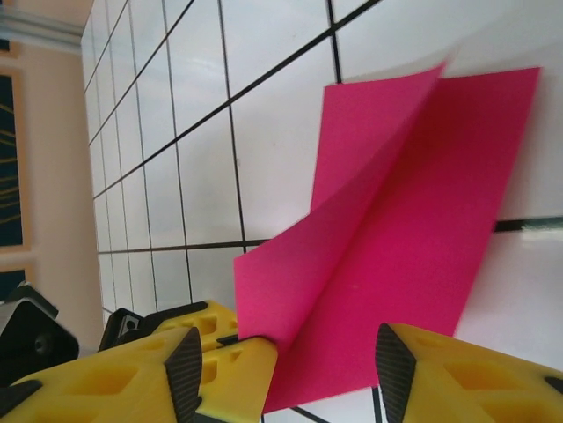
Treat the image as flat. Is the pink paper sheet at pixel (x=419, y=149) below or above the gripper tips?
The pink paper sheet at pixel (x=419, y=149) appears above the gripper tips in the image.
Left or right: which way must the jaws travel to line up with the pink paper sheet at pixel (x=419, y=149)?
Right, I think.
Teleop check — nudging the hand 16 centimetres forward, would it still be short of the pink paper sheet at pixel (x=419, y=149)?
No
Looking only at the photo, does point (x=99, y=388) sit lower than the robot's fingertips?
Yes.
